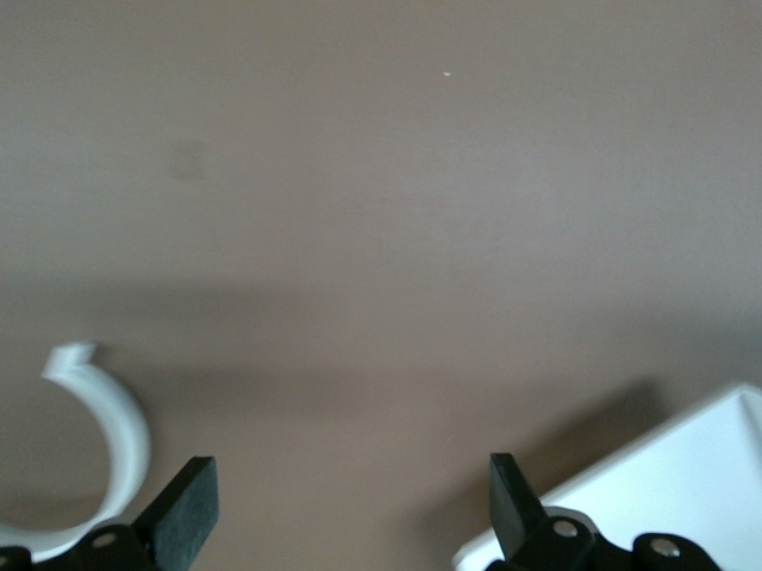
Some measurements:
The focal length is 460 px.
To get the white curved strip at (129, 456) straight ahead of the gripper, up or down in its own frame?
down
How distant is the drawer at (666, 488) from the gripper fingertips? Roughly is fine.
around 32 cm
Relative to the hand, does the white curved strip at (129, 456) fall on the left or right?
left
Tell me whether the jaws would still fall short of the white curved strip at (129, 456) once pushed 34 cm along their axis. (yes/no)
no
